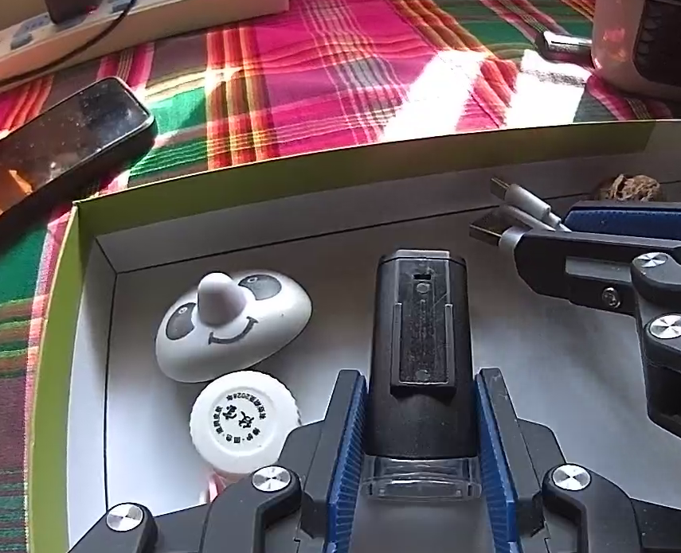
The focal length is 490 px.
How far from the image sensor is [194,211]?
5.72 inches

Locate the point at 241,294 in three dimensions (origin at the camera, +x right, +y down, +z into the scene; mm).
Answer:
(-25, 5, 123)

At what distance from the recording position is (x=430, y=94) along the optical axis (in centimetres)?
21.7

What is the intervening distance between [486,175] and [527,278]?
0.138 ft

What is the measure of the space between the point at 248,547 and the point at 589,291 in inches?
3.53

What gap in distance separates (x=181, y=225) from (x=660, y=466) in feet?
0.521

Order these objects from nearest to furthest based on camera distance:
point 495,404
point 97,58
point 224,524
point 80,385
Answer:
point 224,524, point 495,404, point 80,385, point 97,58

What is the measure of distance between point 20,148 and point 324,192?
16.7cm

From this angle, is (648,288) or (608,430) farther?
(608,430)

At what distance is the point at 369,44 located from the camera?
25.3 cm

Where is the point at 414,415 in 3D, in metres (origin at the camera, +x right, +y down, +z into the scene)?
(0.015, 0.030, 0.103)

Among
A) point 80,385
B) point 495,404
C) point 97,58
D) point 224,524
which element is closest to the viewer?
point 224,524

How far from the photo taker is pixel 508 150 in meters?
0.148

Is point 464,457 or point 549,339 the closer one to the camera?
point 464,457

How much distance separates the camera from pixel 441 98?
21.5 centimetres

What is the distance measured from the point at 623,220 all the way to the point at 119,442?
0.505 feet

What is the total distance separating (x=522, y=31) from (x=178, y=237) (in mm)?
248

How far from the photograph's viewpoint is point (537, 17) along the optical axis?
11.15 inches

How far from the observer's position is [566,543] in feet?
0.206

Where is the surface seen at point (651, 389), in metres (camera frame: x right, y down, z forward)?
(0.050, 0.019, 0.068)

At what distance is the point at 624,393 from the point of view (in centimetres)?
12.2

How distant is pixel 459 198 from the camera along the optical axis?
0.526 feet

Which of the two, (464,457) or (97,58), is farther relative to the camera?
(97,58)
